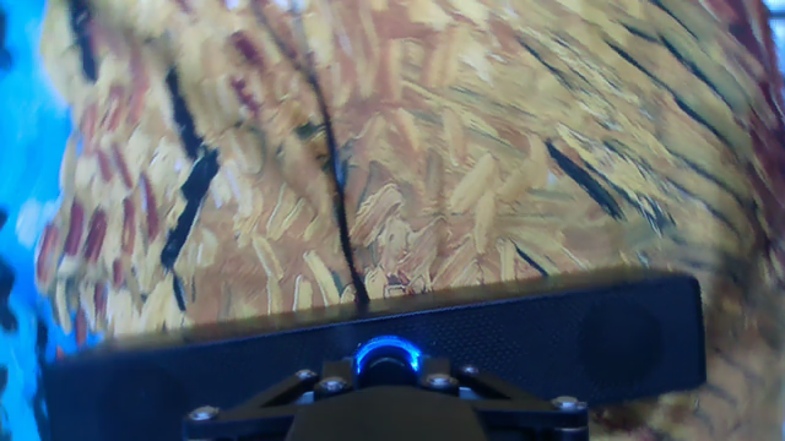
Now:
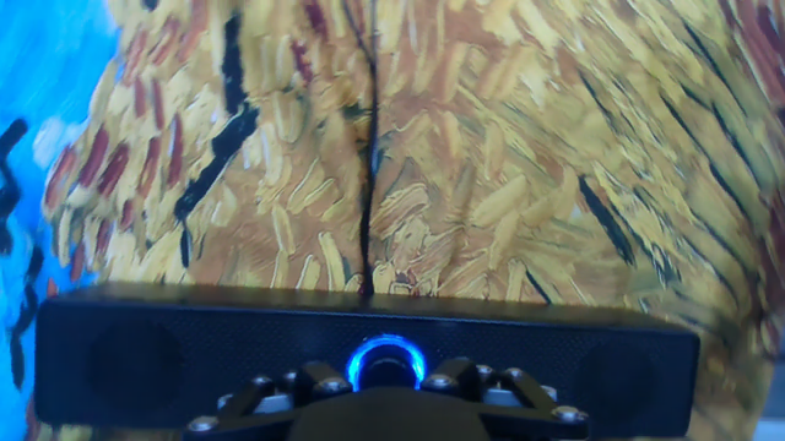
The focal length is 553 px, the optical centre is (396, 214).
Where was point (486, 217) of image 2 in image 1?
[463, 202]
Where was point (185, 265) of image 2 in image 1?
[182, 308]
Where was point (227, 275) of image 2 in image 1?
[224, 309]
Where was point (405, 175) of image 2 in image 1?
[374, 180]
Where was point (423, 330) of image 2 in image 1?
[415, 325]
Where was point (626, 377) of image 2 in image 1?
[628, 330]
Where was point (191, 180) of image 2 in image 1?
[170, 229]
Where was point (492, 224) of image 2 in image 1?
[470, 208]
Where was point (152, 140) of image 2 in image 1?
[125, 200]
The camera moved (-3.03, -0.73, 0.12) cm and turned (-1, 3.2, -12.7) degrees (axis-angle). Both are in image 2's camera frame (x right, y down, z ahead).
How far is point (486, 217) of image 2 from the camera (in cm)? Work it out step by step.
In image 1: (463, 202)
Lens distortion: small
Without the rotation = (463, 202) rotated by (1, -3.2, 12.7) degrees = (434, 204)
Shift in x = 434 - 486 = -52 px
Pixels from centre = 434 - 396 = 38 px
Depth = (focal length * move right - pixels from centre * move ahead) / shift = (553 * (-3.03) - 38 * 0.12) / (-52) = (-1675.59 - 4.56) / (-52) = -1680.15 / (-52) = 32.3 cm
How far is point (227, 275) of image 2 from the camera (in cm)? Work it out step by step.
In image 1: (224, 309)
Lens distortion: small
Without the rotation = (224, 309) rotated by (1, -3.2, 12.7) degrees = (174, 257)
Shift in x = 174 - 227 = -53 px
Pixels from centre = 174 - 396 = -222 px
Depth = (focal length * move right - pixels from centre * move ahead) / shift = (553 * (-3.03) - (-222) * 0.12) / (-53) = (-1675.59 - (-26.64)) / (-53) = -1648.95 / (-53) = 31.1 cm
